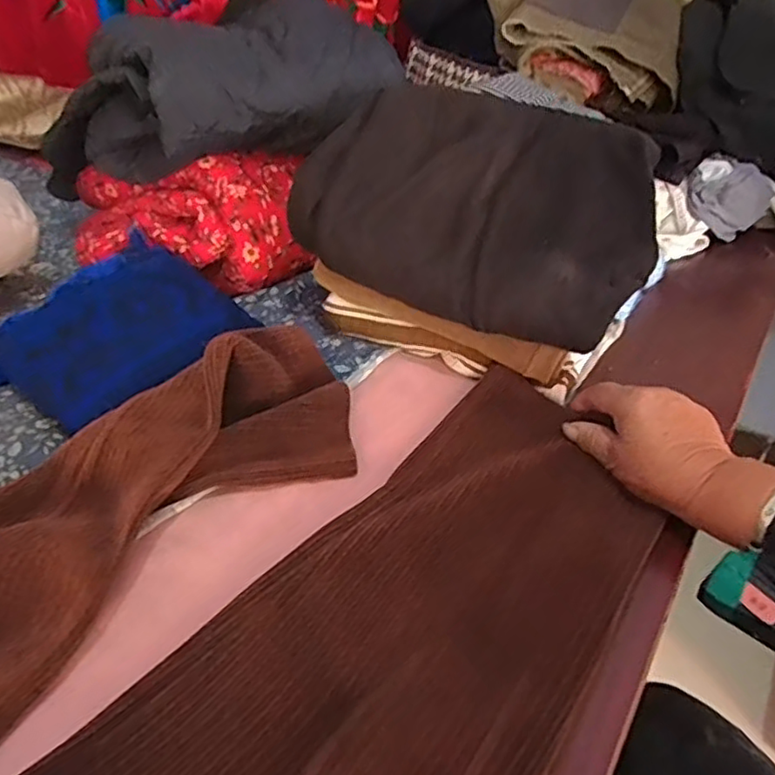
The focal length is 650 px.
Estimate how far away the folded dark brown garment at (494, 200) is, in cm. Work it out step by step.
Endpoints: (294, 176), (658, 257)
True span ≈ 29.8 cm
Span in pixels = √((658 - 294)² + (257 - 176)²) = 373 px
Distance from the camera = focal length × true span / span in pixels = 650 × 29.8 / 373 = 51.9 cm
